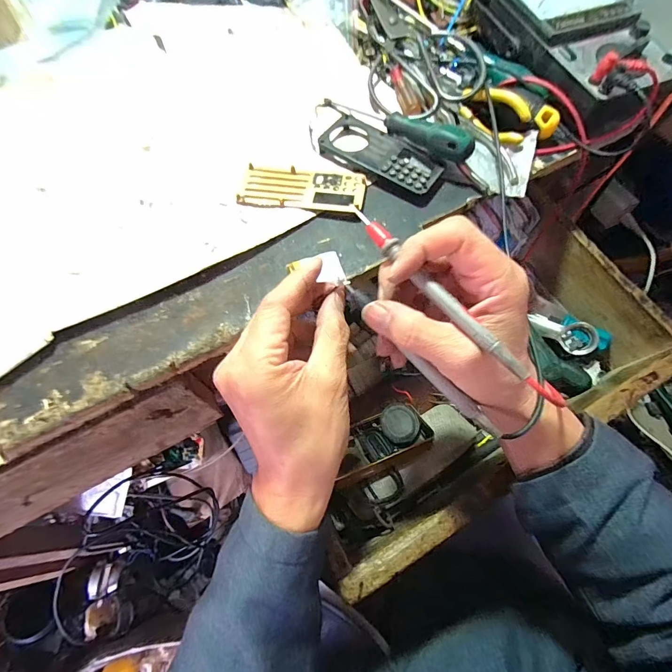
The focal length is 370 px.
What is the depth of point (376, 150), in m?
0.318
